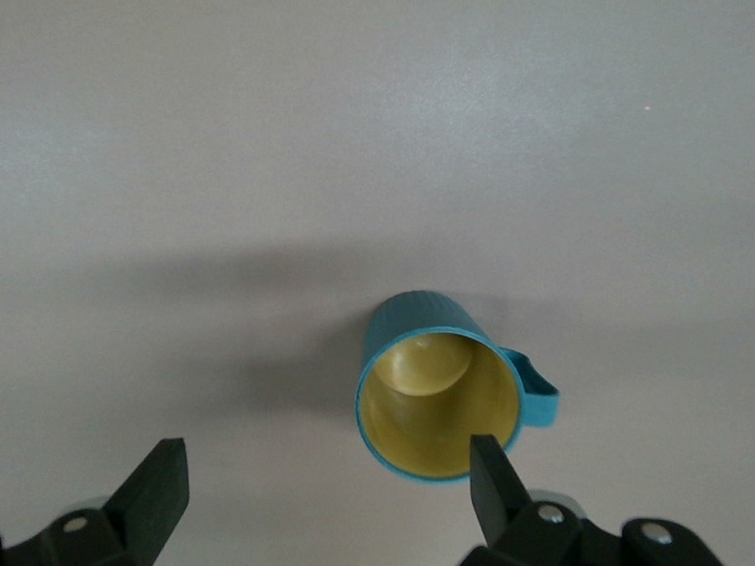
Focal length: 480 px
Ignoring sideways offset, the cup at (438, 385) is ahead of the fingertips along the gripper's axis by 15.0 cm.
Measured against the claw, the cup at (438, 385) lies right.
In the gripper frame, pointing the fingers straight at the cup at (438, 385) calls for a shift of 6.4 cm to the right and 3.4 cm down.
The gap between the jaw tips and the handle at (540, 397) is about 12.5 cm.
